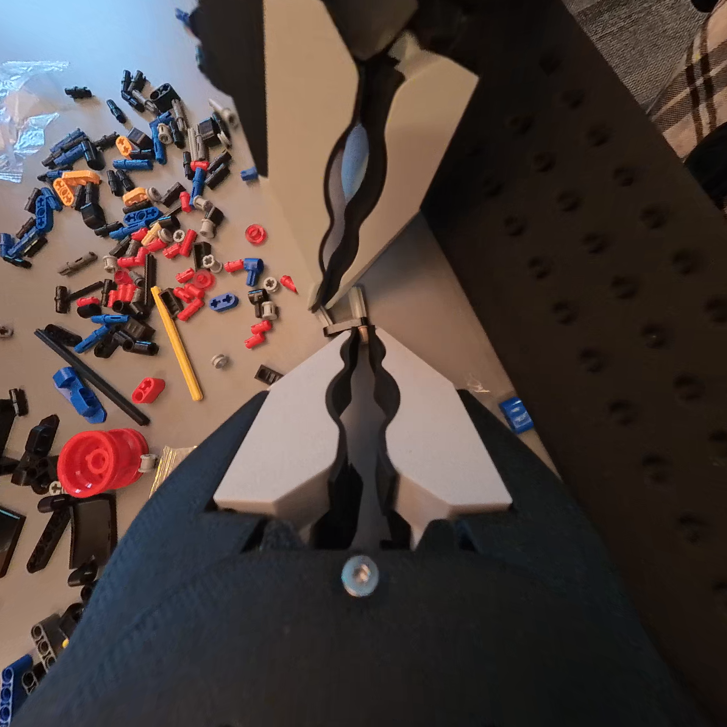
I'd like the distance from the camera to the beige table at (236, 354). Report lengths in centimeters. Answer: 16.4cm
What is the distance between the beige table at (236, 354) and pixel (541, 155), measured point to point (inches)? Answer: 6.8in
